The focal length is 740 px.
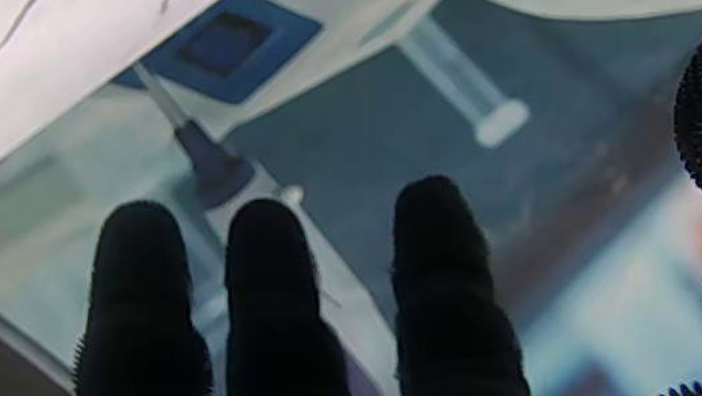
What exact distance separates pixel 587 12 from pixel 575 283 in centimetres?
18.3

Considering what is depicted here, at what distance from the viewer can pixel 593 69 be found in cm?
48.8

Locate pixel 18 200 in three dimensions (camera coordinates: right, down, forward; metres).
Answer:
(-0.222, 0.001, 0.493)

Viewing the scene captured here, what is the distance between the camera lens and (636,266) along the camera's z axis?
46.6 cm

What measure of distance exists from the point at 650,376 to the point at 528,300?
0.084 m

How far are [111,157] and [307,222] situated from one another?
140 millimetres

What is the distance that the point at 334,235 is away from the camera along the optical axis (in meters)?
0.480

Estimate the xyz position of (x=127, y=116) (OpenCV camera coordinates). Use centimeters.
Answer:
(-15.1, -5.6, 49.8)

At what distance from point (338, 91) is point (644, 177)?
206mm

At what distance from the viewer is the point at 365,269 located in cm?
47.5

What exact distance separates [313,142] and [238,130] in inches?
2.04

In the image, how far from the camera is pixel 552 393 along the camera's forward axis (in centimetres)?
45.9

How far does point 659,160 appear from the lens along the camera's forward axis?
1.554ft

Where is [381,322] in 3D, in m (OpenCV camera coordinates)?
(0.019, 0.077, 0.469)

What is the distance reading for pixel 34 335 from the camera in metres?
0.481

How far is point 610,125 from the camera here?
48.1 centimetres

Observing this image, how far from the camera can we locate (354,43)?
0.501 m
